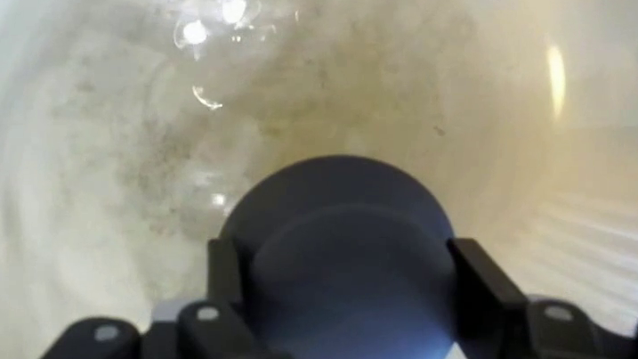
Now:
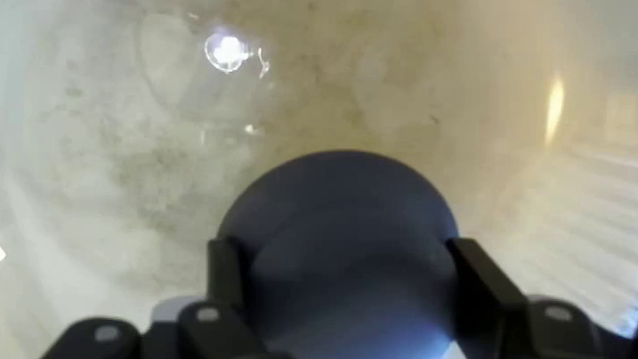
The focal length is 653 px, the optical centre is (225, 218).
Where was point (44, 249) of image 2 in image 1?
[39, 245]
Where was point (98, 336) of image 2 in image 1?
on the gripper
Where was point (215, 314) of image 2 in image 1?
on the gripper
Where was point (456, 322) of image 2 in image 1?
on the gripper
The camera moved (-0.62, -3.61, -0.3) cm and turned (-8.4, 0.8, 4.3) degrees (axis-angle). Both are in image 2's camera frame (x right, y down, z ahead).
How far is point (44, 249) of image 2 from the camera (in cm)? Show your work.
Same point in image 1: (39, 245)
Lens distortion: small
Without the rotation = (39, 245) rotated by (8.4, -0.8, -4.3) degrees = (27, 163)
Parallax in y = 163 - 249 = -86 px
Pixels from centre = 163 - 218 = -55 px
Depth = (focal length * move down - pixels from centre * move ahead) / parallax = (653 * (-3.61) - (-55) * (-0.3)) / (-86) = (-2357.33 - 16.5) / (-86) = -2373.83 / (-86) = 27.6 cm
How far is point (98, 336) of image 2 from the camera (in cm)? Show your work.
Same point in image 1: it moves with the camera, so can't triangulate
Depth by eye ≈ 11.4 cm
